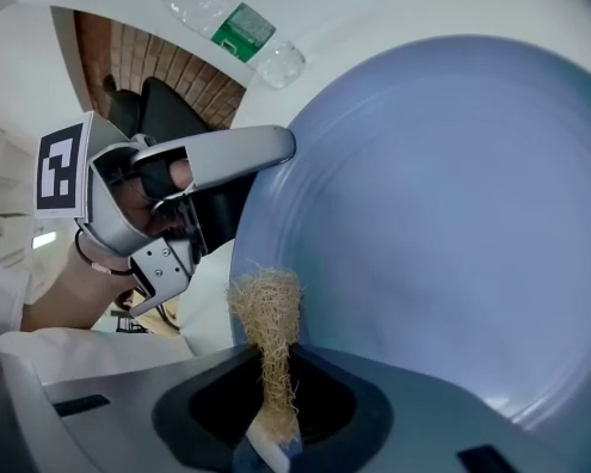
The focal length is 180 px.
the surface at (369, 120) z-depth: 106 millimetres
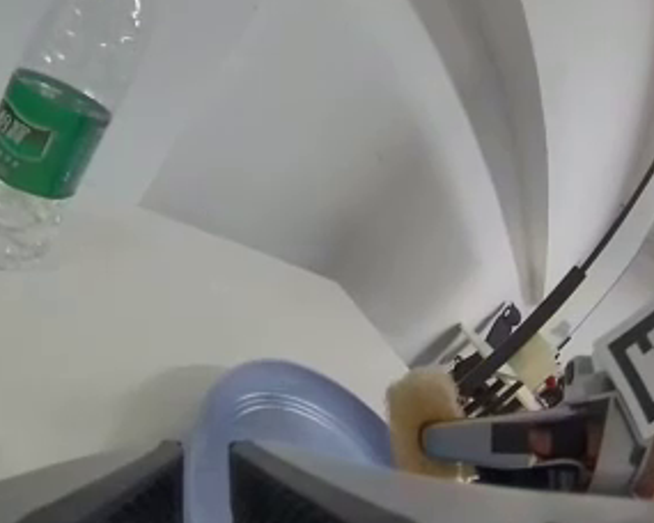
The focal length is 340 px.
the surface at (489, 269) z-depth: 2298 millimetres
